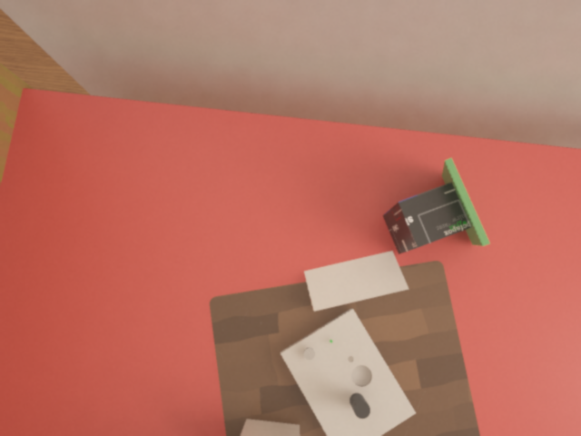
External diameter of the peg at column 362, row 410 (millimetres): 22 mm
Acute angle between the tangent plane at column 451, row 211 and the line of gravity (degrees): 90 deg
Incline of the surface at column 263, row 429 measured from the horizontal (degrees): 90 deg
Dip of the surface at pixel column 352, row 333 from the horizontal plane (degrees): 0 deg
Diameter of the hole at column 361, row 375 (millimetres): 31 mm
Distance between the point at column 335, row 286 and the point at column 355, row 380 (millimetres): 141 mm
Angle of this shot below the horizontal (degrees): 81 deg
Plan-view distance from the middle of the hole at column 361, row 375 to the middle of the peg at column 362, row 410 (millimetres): 36 mm
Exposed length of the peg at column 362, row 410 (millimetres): 51 mm
